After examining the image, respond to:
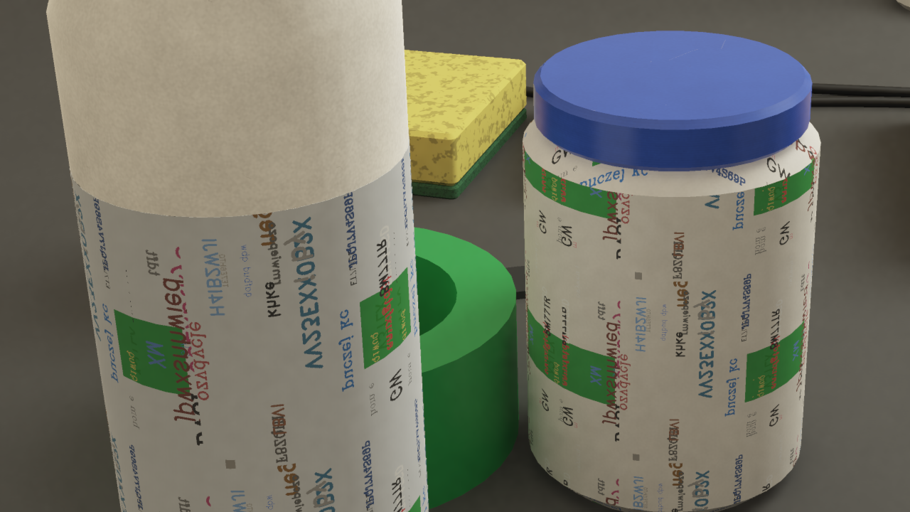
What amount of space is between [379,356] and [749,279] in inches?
5.24

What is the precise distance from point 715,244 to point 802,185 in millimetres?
32

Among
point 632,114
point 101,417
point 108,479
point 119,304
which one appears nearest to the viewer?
point 119,304

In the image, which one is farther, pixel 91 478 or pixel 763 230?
pixel 91 478

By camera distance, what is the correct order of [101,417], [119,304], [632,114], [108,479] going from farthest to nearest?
[101,417] → [108,479] → [632,114] → [119,304]

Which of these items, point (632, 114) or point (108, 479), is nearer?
point (632, 114)

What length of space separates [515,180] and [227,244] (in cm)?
39.5

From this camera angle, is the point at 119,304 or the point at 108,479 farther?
the point at 108,479

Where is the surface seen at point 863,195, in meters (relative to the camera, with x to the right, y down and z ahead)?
(0.174, -0.026, 0.698)

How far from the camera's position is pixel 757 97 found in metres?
0.450

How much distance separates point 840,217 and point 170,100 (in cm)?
41.3

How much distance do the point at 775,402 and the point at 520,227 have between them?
21.8 cm

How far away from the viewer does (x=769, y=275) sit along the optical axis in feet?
1.508

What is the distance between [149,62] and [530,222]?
178mm

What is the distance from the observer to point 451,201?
2.323 ft

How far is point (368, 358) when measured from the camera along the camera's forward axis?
0.365 meters

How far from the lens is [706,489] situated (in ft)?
1.583

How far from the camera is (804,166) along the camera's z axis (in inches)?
17.94

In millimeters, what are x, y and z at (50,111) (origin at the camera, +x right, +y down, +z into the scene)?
(-203, -73, 826)

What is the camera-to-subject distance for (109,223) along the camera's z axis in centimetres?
34.8

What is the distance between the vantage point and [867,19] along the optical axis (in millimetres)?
910

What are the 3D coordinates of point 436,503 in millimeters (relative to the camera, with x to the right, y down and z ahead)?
(-6, 76, 502)

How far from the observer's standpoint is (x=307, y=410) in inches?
14.19
